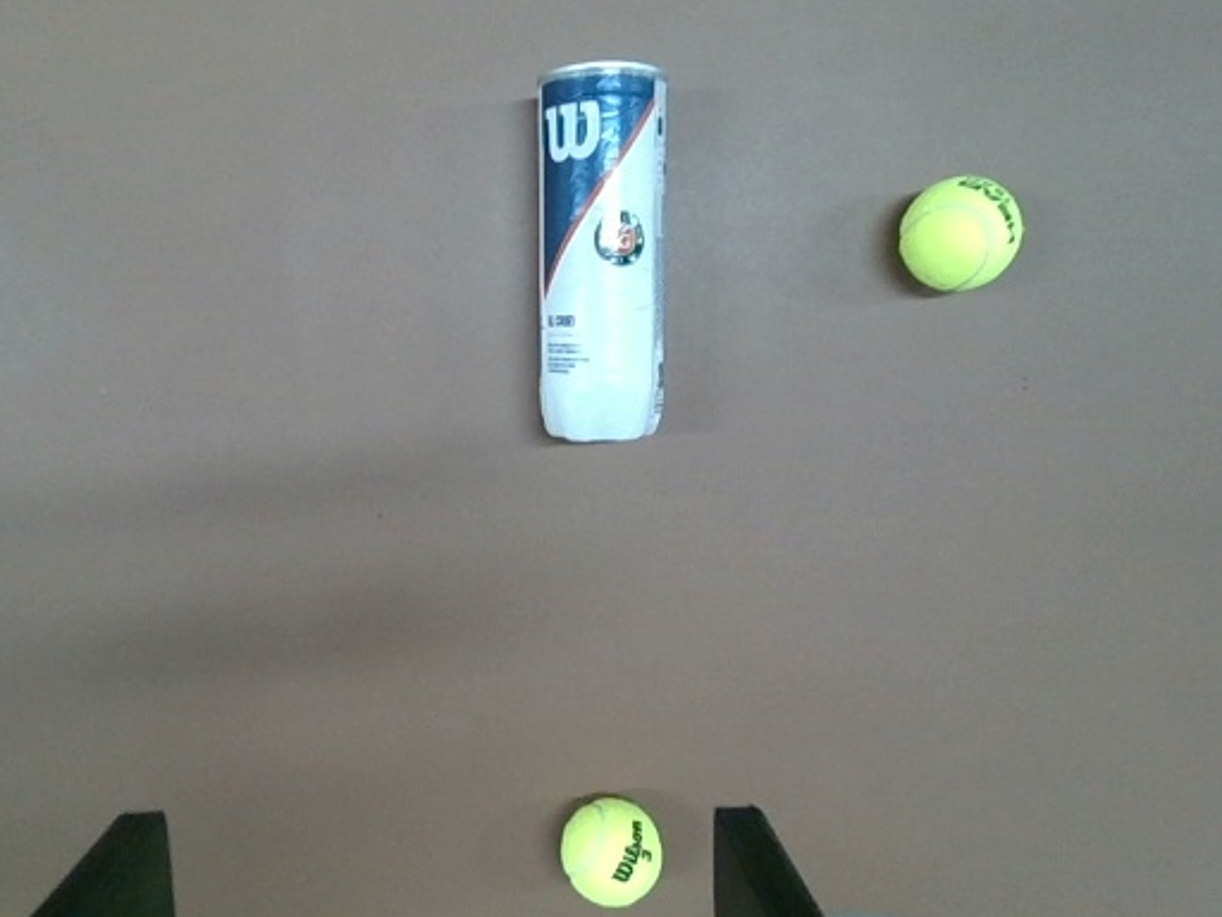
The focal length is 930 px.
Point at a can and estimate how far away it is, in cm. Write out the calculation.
Position in the image: (602, 111)
Endpoints: (601, 63), (601, 440)
Apparent size = 440 - 63 = 377 px
True size ≈ 20.8 cm
Depth = focal length * true size / apparent size = 930 * 20.8 / 377 = 51.3 cm
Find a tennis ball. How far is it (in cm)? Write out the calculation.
Position in the image: (963, 225)
Endpoints: (961, 177), (961, 287)
Apparent size = 287 - 177 = 110 px
True size ≈ 6.3 cm
Depth = focal length * true size / apparent size = 930 * 6.3 / 110 = 53.3 cm
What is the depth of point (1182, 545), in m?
0.619
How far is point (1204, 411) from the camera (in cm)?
60.3
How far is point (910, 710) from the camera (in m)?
0.642
